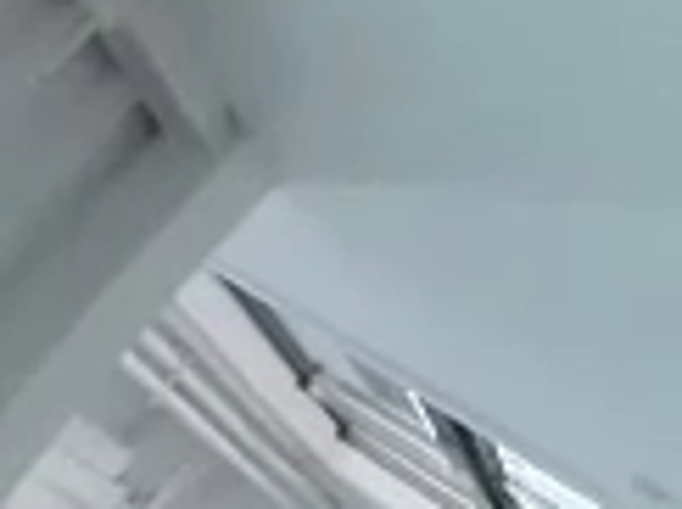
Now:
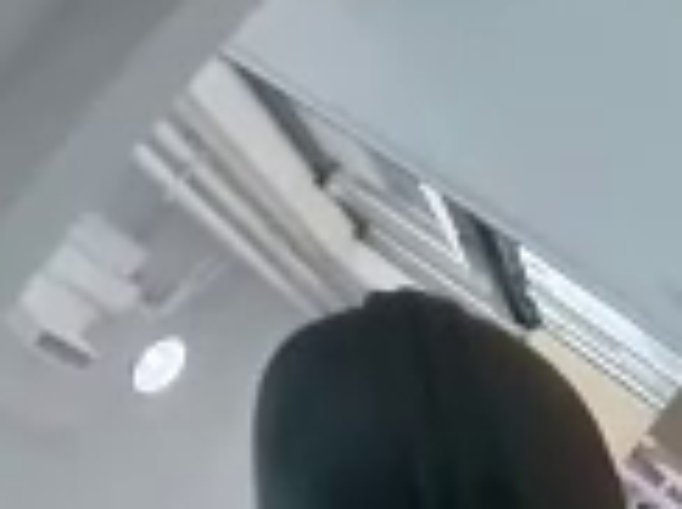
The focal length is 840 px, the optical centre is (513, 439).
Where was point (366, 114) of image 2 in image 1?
[347, 324]
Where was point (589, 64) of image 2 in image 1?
[549, 275]
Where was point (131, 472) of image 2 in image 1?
out of view
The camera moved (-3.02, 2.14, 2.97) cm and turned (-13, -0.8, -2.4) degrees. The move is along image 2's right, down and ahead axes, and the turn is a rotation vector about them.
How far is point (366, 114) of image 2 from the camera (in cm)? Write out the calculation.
Same point in image 1: (347, 324)
Lens distortion: too large to triangulate
Depth ≈ 269.1 cm
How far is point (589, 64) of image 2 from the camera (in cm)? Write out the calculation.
Same point in image 1: (549, 275)
Lens distortion: too large to triangulate
Depth ≈ 155.3 cm
